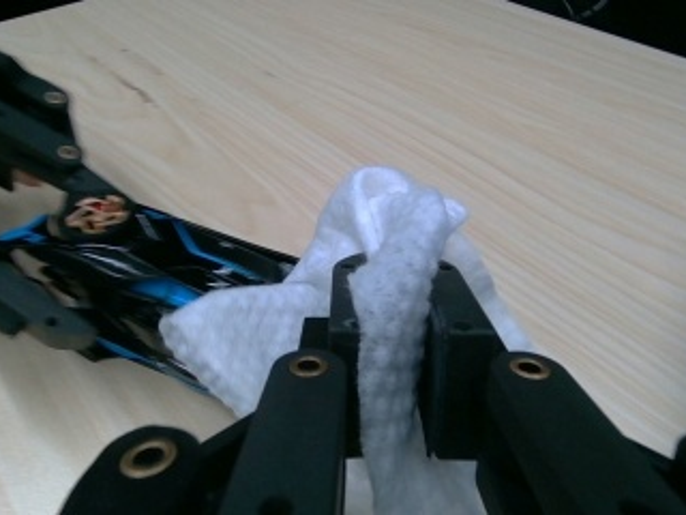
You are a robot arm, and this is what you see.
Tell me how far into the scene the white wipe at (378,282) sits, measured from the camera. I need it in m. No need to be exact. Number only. 0.08
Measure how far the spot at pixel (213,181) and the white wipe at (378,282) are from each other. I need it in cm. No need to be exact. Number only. 19
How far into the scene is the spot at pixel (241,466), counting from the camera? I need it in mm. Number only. 50
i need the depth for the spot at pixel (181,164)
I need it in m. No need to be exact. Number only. 0.27
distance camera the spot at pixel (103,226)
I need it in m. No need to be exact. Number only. 0.14
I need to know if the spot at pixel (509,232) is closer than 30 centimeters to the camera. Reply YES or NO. YES
